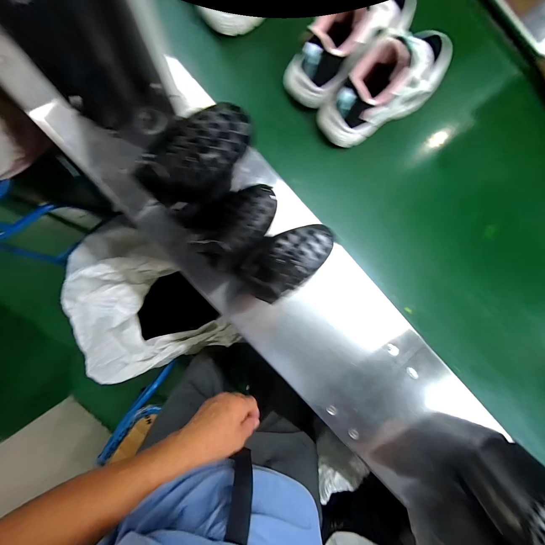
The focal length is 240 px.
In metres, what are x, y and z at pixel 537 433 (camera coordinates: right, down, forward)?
(0.550, 0.334, 0.499)

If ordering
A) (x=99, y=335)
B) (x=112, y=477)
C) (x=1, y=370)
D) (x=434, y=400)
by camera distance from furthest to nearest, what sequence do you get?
(x=1, y=370)
(x=99, y=335)
(x=434, y=400)
(x=112, y=477)

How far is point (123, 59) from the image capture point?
35.5 centimetres

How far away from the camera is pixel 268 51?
0.48 meters

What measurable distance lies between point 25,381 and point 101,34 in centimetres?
154.9

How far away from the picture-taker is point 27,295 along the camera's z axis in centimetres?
112.7

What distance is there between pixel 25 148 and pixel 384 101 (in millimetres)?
808

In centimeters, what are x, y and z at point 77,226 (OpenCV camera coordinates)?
(-95.3, -22.3, 117.5)

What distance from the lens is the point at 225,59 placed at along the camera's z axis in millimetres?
471

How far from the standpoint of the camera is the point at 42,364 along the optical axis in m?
1.22

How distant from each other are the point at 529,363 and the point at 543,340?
5.5cm

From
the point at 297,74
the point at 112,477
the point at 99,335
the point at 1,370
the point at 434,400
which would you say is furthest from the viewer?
the point at 1,370

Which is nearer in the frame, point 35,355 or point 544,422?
point 544,422

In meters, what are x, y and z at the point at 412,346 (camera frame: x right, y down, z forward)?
(0.257, 0.136, 0.443)

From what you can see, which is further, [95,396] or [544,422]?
[95,396]

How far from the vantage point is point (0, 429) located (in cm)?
108.3

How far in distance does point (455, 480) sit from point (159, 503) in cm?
53.9

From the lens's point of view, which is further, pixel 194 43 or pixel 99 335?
pixel 99 335

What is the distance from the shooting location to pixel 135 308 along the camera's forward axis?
0.84m

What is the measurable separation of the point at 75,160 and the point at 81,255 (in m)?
0.62

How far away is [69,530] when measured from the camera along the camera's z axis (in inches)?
9.00

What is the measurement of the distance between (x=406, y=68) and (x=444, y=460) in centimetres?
70.6

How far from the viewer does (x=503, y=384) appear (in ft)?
1.64
